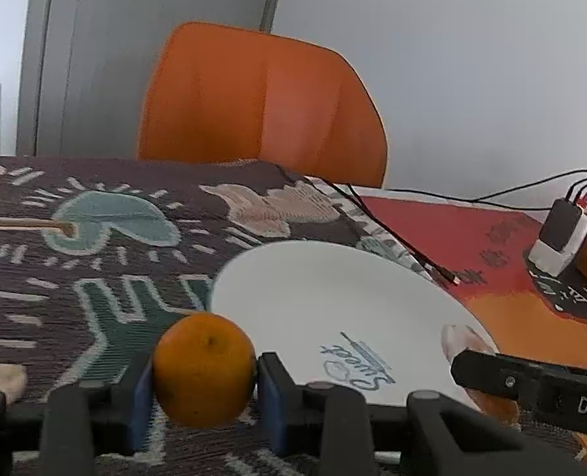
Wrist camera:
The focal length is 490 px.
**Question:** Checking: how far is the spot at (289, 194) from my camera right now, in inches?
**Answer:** 21.3

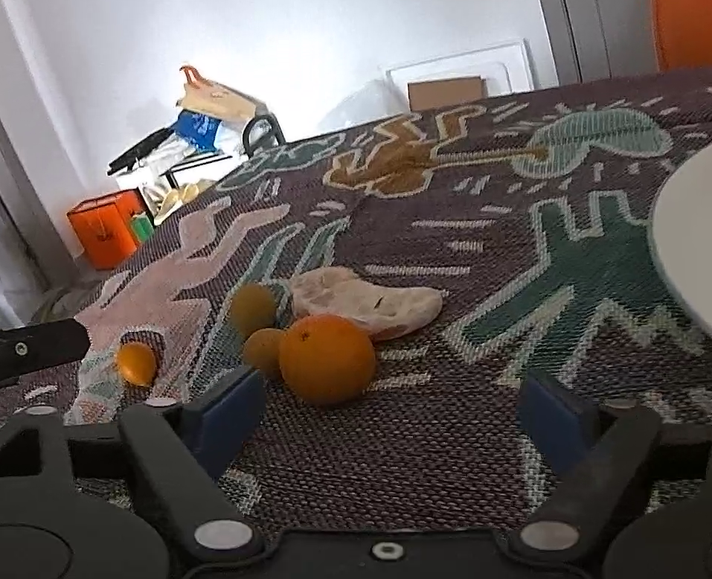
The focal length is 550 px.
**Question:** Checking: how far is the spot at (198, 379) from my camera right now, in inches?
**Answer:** 11.6

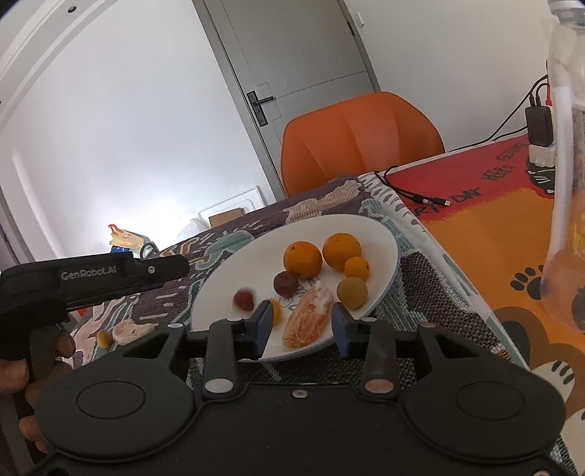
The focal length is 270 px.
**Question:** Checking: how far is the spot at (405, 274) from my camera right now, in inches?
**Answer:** 9.2

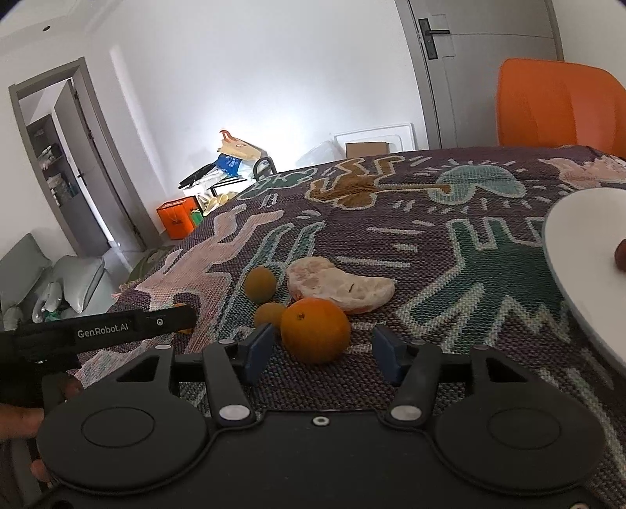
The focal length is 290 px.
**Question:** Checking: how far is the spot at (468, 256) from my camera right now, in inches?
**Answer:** 8.1

